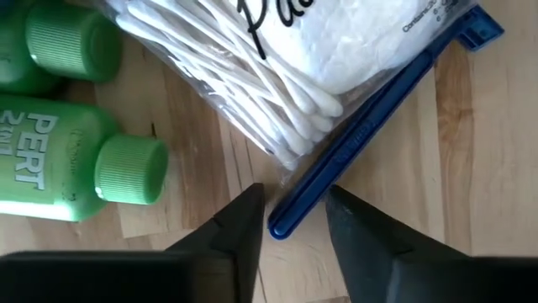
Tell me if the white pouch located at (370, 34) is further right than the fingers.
Yep.

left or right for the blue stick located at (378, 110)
Right.

